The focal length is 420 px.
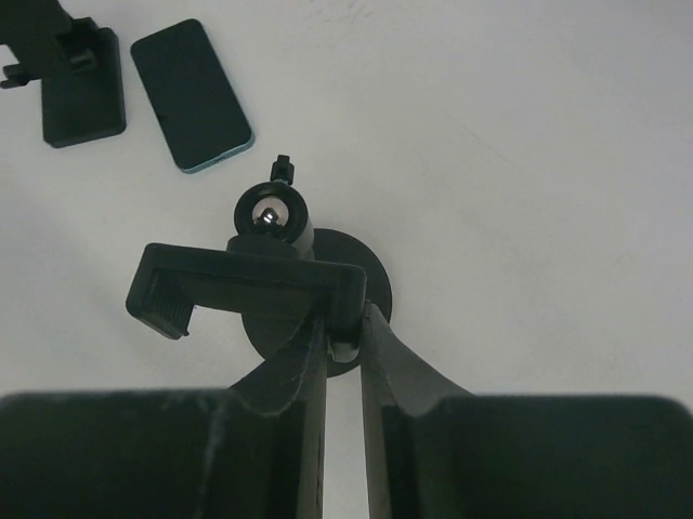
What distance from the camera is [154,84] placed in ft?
1.222

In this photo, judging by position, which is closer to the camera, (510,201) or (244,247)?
(244,247)

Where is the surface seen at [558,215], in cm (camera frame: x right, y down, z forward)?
(16.6, -3.9, 33.1)

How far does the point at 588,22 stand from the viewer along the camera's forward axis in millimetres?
382

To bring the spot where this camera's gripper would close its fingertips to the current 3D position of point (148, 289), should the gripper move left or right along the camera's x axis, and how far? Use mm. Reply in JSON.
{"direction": "left", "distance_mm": 61}

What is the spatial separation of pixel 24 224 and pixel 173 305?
301mm

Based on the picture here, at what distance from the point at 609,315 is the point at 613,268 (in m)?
0.037

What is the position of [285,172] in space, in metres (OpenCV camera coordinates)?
(-0.026, -0.038, 0.173)

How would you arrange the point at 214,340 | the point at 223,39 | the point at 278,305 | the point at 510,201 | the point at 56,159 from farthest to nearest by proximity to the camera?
the point at 223,39 → the point at 56,159 → the point at 510,201 → the point at 214,340 → the point at 278,305

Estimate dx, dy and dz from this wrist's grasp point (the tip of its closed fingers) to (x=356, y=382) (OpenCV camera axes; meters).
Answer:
(0.008, 0.066, 0.154)

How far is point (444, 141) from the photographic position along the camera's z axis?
1.161 ft

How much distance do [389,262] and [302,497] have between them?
0.262m

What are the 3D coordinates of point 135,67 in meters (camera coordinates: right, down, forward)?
(-0.192, -0.179, 0.379)

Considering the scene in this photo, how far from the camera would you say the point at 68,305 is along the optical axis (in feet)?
1.078

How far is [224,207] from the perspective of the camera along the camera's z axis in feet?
1.134

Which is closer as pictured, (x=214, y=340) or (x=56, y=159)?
(x=214, y=340)

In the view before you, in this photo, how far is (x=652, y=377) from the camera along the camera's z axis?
0.295m

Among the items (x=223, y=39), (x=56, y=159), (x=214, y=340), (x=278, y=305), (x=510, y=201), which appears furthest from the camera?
(x=223, y=39)

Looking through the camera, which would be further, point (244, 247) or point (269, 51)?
point (269, 51)

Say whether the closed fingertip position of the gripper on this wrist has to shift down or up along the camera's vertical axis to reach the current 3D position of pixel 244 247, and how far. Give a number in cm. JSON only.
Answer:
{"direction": "up", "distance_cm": 2.4}

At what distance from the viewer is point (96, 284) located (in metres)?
0.332

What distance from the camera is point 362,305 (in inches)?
5.17

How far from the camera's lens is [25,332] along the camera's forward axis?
32.4 cm

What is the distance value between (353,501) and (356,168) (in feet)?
0.816

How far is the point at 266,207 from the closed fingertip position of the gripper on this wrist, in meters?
0.049

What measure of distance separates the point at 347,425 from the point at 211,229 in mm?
184

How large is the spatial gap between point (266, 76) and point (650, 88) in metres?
0.334
